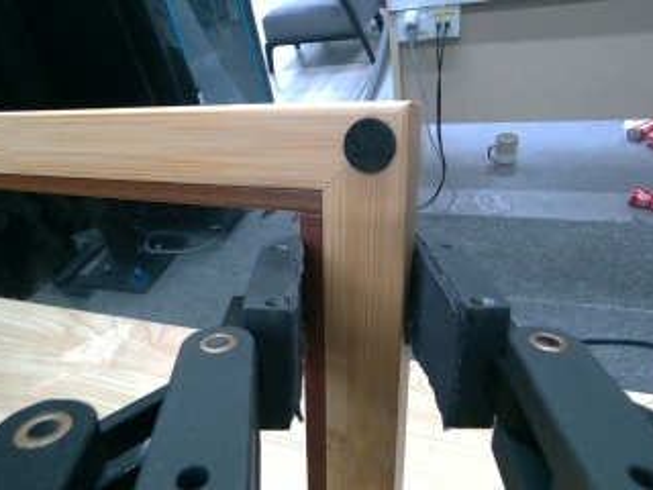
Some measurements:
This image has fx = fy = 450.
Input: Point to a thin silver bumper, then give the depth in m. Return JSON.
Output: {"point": null, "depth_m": null}
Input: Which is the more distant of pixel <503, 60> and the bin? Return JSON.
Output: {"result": null}
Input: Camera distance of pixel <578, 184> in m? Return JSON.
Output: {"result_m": 1.57}
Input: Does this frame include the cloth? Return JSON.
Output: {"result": false}
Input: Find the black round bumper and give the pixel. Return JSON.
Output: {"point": [370, 145]}
